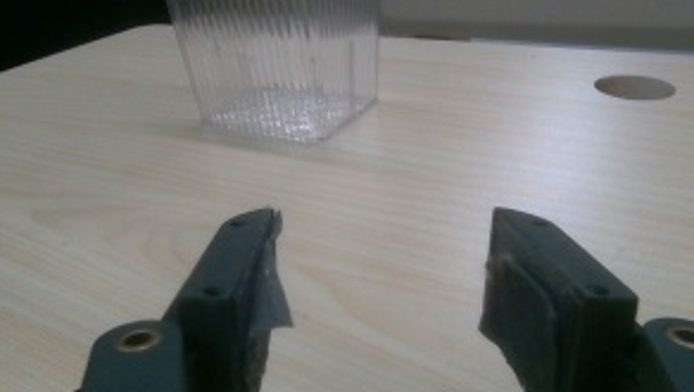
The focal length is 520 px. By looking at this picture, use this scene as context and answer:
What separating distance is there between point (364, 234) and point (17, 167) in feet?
0.75

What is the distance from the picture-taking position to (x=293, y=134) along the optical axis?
0.31 metres

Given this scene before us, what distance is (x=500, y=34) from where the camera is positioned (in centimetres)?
151.0

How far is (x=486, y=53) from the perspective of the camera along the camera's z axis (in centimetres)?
43.0

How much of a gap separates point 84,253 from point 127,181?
0.06m

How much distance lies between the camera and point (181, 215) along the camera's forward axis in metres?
0.25

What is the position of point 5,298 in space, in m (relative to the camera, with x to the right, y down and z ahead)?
(-0.143, 0.043, 0.210)

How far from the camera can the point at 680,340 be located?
0.07 m

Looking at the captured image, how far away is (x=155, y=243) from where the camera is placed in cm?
23.5

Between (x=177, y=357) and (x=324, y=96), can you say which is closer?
(x=177, y=357)

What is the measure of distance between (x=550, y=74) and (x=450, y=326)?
0.860ft

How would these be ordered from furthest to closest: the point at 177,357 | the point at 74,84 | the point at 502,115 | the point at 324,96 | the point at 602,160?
the point at 74,84 > the point at 502,115 > the point at 324,96 > the point at 602,160 > the point at 177,357

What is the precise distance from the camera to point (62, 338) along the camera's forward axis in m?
0.19

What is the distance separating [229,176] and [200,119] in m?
0.09

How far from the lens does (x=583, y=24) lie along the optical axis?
4.568 feet

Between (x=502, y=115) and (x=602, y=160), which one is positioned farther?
(x=502, y=115)

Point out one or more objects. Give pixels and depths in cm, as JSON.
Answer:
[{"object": "bin", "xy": [274, 29], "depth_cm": 27.6}]

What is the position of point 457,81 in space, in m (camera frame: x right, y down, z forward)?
(0.080, -0.082, 0.378)
